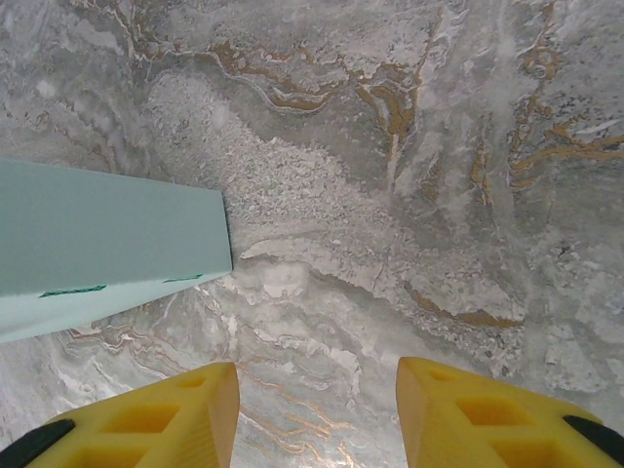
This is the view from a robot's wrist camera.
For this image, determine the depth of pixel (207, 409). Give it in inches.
2.8 inches.
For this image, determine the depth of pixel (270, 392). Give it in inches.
6.6 inches.
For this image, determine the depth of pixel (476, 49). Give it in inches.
5.3 inches.
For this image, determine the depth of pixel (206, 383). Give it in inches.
3.1 inches.
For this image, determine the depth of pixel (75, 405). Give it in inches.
9.8 inches.
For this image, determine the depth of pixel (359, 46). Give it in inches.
6.2 inches.
